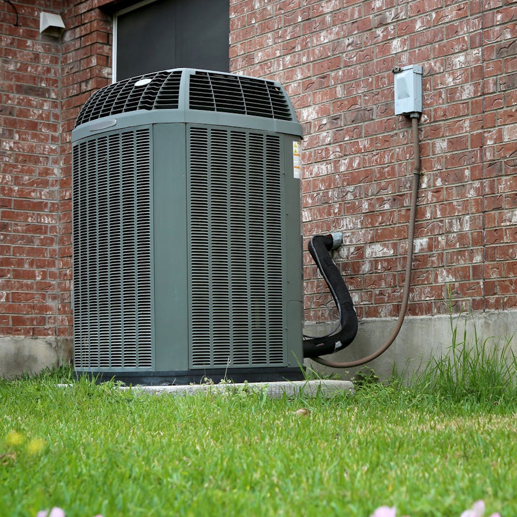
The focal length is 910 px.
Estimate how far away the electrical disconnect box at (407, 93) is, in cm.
551.2
